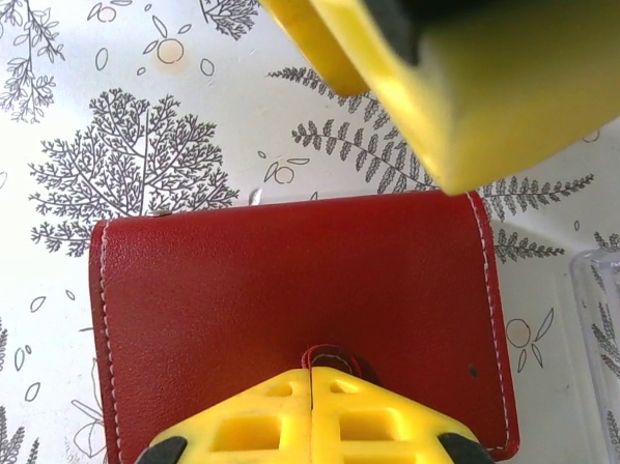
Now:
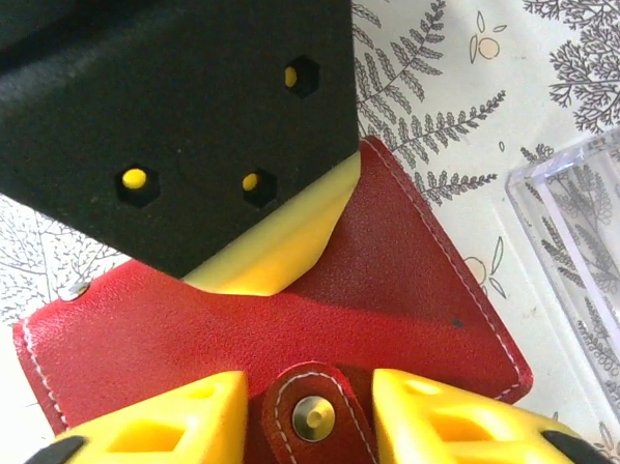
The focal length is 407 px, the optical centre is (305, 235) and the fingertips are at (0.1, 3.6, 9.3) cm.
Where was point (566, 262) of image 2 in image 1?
[611, 352]
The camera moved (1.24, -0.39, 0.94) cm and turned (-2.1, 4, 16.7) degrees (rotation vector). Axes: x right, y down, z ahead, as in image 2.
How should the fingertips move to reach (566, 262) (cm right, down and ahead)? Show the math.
Same point in image 1: (611, 352)
Lens distortion: small, but the point shifts too little to triangulate reliably
Depth by eye ≈ 12.1 cm
Right of the camera = (x - centre x) * depth / focal length = (566 - 305) * 12.1 / 407 = 7.8 cm
Down from the camera = (y - centre y) * depth / focal length = (262 - 235) * 12.1 / 407 = 0.8 cm
From the fingertips = (right, down, depth) - fingertips = (7.8, 0.8, 12.1) - (0.1, 3.6, 9.3) = (7.7, -2.8, 2.8) cm
If I closed now, would that point be between the fingertips? no
